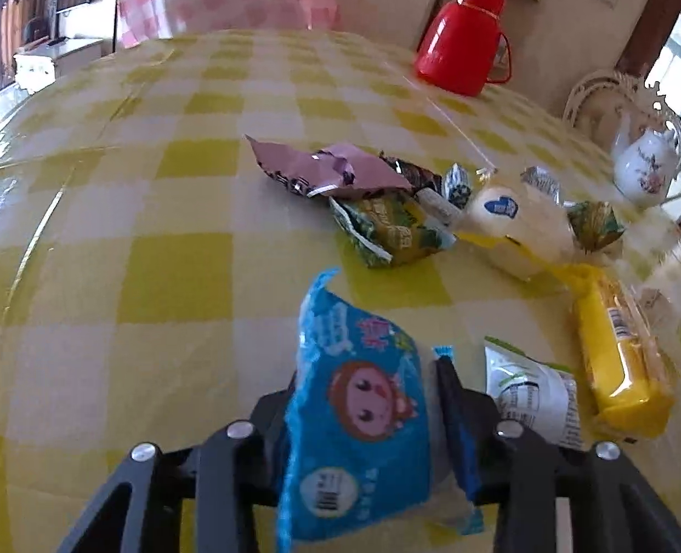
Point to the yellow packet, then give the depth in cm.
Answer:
[620, 355], 13.0 cm

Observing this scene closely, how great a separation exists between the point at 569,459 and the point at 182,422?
128 mm

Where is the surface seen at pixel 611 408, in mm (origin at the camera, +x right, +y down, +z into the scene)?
(133, 66, 118)

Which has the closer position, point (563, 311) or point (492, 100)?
point (563, 311)

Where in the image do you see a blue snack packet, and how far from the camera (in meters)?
[362,416], 0.083 meters

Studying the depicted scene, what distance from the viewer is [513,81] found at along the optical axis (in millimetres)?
1109

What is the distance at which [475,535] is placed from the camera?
97 mm

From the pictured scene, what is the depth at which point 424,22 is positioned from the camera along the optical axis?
0.91m

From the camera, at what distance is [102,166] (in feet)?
0.64

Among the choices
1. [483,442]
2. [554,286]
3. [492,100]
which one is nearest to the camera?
[483,442]

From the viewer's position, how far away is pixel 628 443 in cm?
13.0

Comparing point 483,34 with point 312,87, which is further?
point 483,34

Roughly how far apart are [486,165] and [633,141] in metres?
0.42

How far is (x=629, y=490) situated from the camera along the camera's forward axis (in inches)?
1.63

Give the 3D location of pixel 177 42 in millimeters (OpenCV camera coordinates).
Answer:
(-320, -434, 466)

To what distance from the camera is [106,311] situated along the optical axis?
0.13m

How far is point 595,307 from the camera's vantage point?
0.521ft

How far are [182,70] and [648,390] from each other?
1.801ft

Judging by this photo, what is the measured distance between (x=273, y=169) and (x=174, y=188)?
0.218ft
